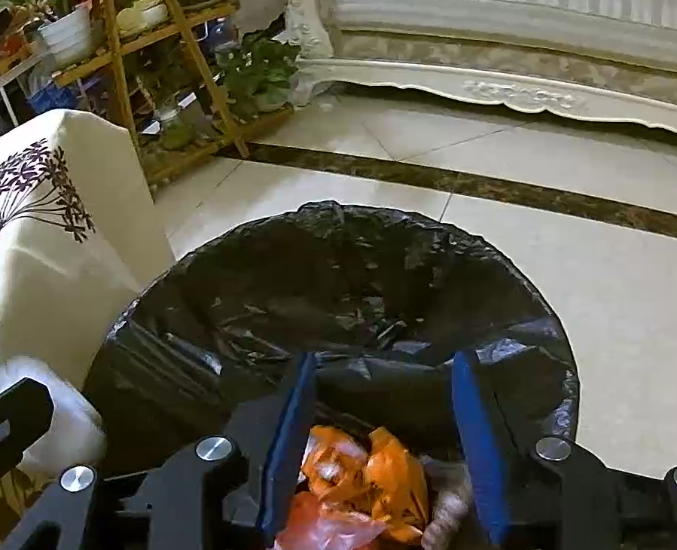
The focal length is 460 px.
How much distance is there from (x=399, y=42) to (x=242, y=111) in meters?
0.533

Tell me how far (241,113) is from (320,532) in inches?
53.24

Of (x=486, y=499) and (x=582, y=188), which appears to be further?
(x=582, y=188)

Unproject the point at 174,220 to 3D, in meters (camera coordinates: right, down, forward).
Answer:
(-0.468, -0.149, 1.257)

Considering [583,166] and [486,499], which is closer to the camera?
[486,499]

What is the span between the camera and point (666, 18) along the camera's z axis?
2.808ft

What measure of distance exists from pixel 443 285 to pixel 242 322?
0.144 m

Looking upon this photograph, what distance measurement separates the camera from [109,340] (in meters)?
0.265

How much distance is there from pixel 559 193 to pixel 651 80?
45.7 centimetres

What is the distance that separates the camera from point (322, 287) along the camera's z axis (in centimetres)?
34.1

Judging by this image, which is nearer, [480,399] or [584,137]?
[480,399]

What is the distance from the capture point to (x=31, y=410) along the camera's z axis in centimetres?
11.3

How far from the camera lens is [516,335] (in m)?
0.226

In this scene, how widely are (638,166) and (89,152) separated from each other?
4.421ft

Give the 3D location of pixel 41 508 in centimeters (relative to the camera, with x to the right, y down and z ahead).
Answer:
(-5.1, 4.0, 6.0)

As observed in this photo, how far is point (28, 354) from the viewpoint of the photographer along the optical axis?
0.641 ft

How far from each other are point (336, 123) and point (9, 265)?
54.11 inches

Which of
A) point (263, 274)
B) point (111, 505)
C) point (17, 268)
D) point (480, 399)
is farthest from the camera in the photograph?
point (263, 274)

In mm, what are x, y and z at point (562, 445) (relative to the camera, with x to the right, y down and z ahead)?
(41, 32, 75)

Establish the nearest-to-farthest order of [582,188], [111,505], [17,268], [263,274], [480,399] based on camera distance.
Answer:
[111,505]
[480,399]
[17,268]
[263,274]
[582,188]

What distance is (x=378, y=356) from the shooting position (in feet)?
0.886

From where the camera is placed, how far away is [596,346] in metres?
0.787

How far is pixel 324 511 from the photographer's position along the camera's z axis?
216 mm
